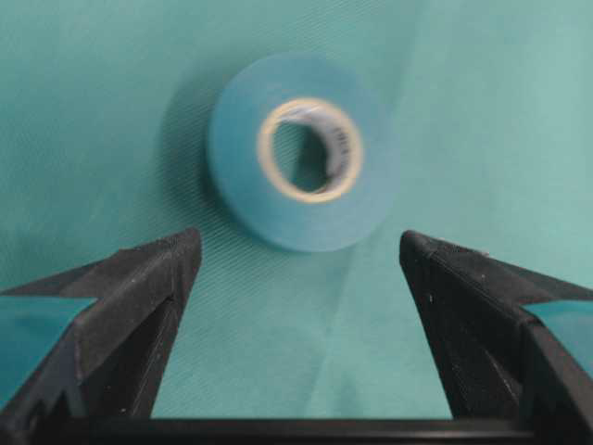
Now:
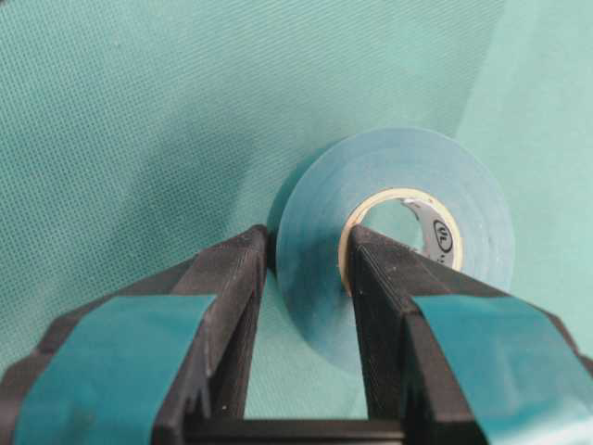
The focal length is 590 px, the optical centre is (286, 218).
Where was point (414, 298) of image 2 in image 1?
on the gripper
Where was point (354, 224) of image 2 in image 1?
moved
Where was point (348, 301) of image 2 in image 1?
moved
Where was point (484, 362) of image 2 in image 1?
on the gripper
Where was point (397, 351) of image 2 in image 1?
on the gripper
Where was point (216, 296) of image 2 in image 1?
on the gripper
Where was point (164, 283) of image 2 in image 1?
on the gripper
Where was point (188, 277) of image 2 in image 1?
on the gripper
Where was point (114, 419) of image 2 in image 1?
on the gripper
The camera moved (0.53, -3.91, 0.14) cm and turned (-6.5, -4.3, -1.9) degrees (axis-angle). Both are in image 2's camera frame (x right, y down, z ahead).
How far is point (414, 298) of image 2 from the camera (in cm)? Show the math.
Same point in image 1: it moves with the camera, so can't triangulate
Depth ≈ 10.2 cm
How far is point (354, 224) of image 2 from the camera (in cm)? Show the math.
Same point in image 1: it moved, so can't triangulate
Depth ≈ 15.5 cm
